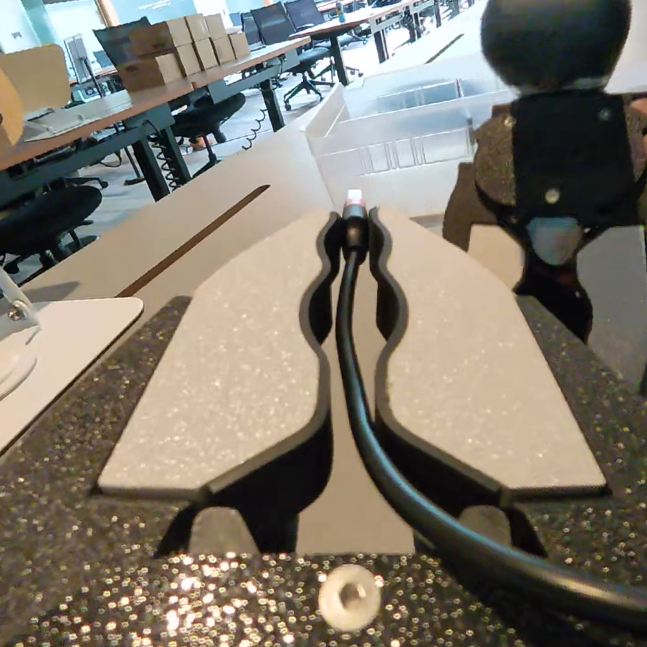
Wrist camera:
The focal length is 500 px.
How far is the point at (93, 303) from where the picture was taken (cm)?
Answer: 47.7cm
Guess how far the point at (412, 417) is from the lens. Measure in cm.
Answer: 7.3cm
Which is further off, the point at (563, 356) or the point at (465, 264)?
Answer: The point at (465, 264)
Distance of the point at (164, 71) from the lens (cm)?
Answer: 244.5cm
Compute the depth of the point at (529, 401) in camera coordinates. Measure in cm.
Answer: 7.4cm
